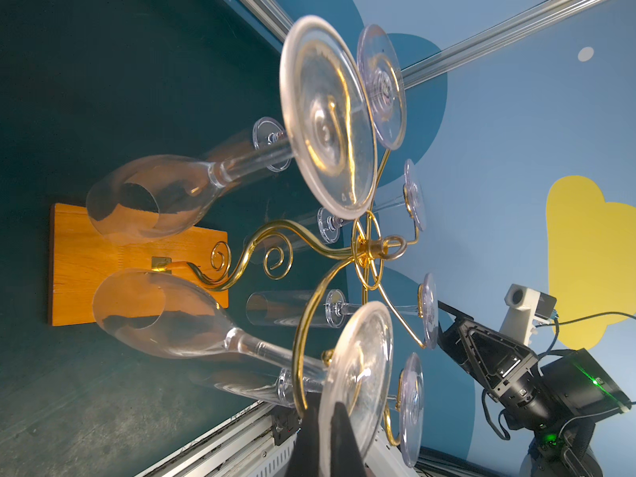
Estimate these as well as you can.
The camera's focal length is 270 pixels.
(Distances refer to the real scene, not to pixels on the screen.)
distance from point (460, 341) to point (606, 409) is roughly 16.9 centimetres
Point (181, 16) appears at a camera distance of 46.7 centimetres.
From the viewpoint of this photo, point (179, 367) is 37.8 centimetres away.
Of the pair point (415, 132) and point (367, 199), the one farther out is point (415, 132).
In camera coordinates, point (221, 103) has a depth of 51.0 centimetres.
